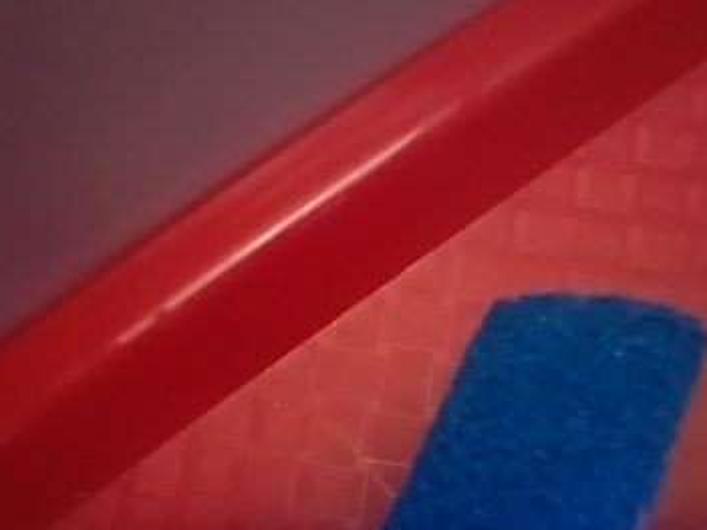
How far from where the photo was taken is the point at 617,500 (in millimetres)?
70

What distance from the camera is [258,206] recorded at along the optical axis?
0.091m

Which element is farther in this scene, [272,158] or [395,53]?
[395,53]

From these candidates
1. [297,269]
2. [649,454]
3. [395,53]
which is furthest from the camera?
[395,53]

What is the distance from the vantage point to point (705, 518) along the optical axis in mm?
79

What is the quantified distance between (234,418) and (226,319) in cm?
1.5

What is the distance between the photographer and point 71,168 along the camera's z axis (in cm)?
11.5

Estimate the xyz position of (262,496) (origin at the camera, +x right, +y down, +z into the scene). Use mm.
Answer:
(-13, 32, 91)

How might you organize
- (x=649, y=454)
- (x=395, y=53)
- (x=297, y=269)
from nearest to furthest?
1. (x=649, y=454)
2. (x=297, y=269)
3. (x=395, y=53)

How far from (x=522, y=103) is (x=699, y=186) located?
1.18 inches

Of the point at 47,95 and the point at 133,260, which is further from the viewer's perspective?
the point at 47,95

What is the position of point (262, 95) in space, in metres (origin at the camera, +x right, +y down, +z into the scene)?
(-0.015, -0.028, 0.115)

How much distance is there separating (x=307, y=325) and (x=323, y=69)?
0.145 feet

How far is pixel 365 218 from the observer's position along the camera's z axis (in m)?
0.094

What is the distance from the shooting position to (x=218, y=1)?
0.122m

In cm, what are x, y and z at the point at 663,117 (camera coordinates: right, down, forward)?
(4.7, -2.3, 10.1)

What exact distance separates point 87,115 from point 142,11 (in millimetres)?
21

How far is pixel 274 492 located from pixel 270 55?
0.071 metres

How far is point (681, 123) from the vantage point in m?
0.100

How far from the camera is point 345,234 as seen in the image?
9.3cm

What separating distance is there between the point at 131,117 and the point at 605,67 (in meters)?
0.076

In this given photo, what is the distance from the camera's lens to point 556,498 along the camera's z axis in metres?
0.071
